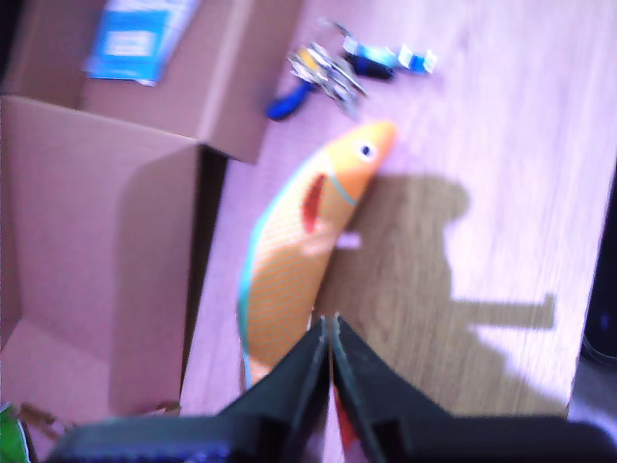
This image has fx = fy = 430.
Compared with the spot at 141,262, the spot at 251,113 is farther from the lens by 0.047 m.
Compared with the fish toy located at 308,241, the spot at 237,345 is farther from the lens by 0.064 m.
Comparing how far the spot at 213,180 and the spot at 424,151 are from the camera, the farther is the spot at 213,180.
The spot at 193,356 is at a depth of 0.344 m.
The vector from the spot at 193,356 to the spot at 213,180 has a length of 0.140 m.
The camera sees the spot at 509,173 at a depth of 0.270 m.
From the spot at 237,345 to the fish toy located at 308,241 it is 0.116 m.
